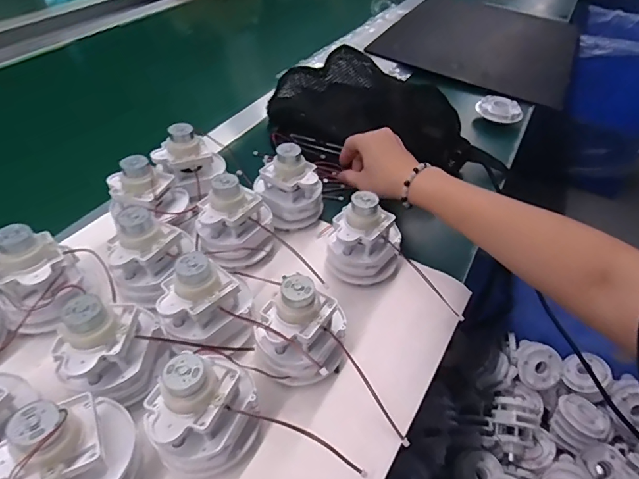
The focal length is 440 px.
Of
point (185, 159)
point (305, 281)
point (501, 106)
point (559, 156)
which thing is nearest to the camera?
point (305, 281)

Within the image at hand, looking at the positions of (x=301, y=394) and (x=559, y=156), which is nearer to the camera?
(x=301, y=394)

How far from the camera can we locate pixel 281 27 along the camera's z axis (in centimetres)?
222.2

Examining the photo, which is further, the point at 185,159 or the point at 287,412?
the point at 185,159

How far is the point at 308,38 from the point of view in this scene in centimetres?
233.9

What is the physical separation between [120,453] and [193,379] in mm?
72

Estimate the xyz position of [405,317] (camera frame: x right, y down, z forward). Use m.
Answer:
(0.080, 0.072, 0.401)

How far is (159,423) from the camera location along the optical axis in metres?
0.270

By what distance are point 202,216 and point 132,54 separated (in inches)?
45.12

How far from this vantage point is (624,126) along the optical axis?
5.207 feet

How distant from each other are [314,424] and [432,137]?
1.137 feet

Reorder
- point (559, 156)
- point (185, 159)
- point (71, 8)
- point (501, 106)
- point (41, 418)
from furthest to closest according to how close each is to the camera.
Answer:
point (559, 156) → point (71, 8) → point (501, 106) → point (185, 159) → point (41, 418)

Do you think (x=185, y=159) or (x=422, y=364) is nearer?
(x=422, y=364)

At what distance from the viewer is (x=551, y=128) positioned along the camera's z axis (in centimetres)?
167.1

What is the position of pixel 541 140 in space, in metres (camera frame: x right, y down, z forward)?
(0.895, -0.399, 1.684)

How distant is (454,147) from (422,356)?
288 mm

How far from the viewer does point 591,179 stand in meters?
1.721

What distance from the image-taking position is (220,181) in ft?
1.308

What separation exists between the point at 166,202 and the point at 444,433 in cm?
47.0

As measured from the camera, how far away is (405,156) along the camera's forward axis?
451mm

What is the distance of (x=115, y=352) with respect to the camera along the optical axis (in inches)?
12.12

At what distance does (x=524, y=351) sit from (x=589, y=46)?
1.269 m

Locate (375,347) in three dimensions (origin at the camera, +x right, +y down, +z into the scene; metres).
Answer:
(0.050, 0.094, 0.382)
